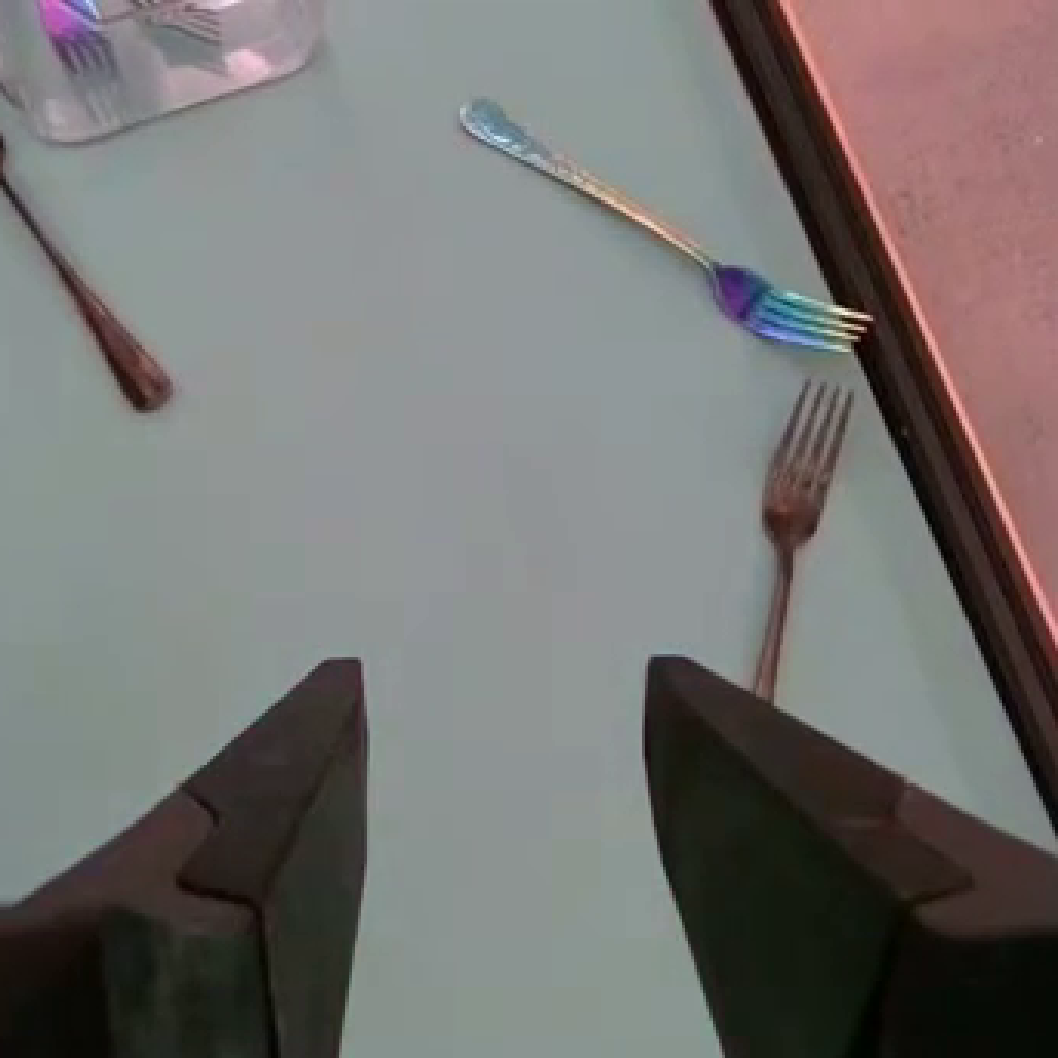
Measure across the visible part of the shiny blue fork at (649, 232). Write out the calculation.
True size ≈ 20.0 cm
Endpoints: (463, 126), (851, 347)
Size in the image = √((851 - 463)² + (347 - 126)²) = 447 px
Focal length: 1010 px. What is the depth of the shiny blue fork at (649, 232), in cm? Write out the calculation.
Distance from the camera = focal length × true size / size in the image = 1010 × 20.0 / 447 = 45.2 cm
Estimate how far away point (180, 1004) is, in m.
0.050
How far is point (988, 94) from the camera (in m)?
1.462
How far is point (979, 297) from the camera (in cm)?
137.6
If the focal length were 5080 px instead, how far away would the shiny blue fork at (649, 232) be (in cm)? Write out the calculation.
Distance from the camera = focal length × true size / size in the image = 5080 × 20.0 / 447 = 227.3 cm
